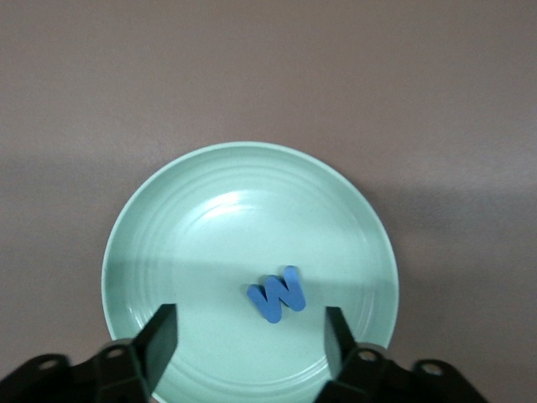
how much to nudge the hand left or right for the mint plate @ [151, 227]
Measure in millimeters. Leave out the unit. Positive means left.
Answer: 76
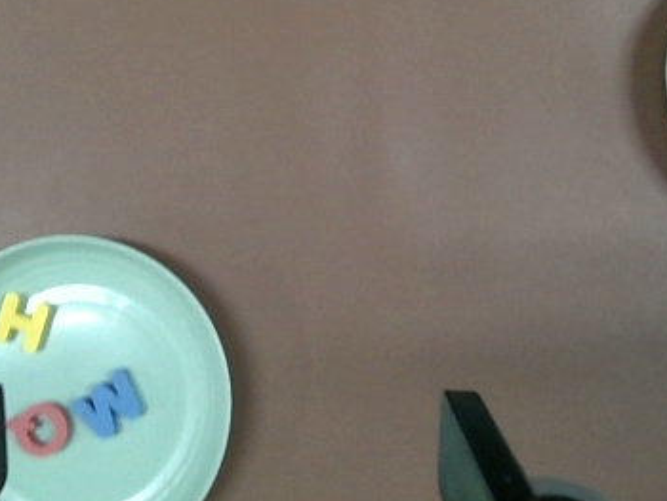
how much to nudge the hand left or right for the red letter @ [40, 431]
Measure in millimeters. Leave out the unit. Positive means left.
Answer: 134
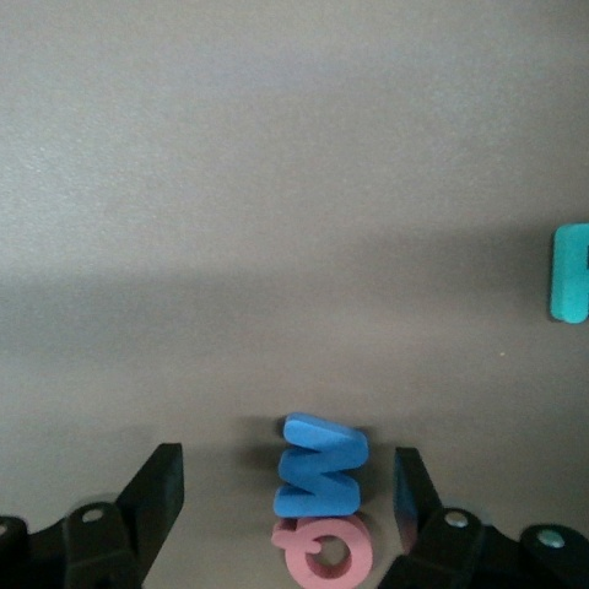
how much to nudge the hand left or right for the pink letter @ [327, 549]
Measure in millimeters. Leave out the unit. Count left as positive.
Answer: -14
